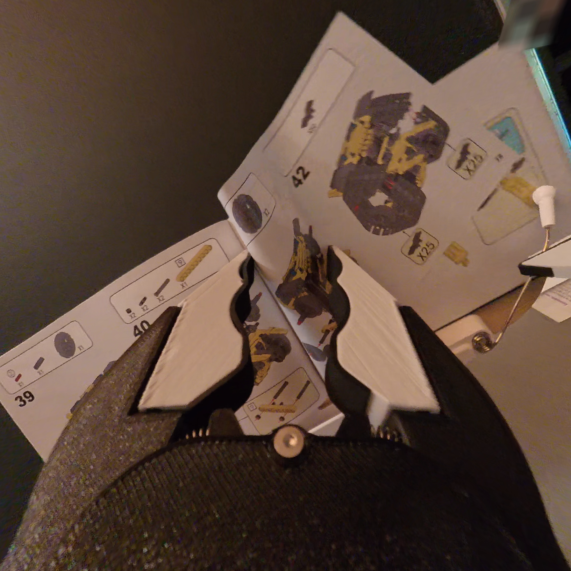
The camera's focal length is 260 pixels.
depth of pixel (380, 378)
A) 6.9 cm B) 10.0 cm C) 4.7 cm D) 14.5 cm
A
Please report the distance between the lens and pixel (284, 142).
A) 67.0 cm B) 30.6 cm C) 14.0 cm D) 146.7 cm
C
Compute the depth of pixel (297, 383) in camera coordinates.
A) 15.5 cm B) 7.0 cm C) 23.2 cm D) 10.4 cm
A
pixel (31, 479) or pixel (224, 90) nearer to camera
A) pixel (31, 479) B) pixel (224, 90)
B
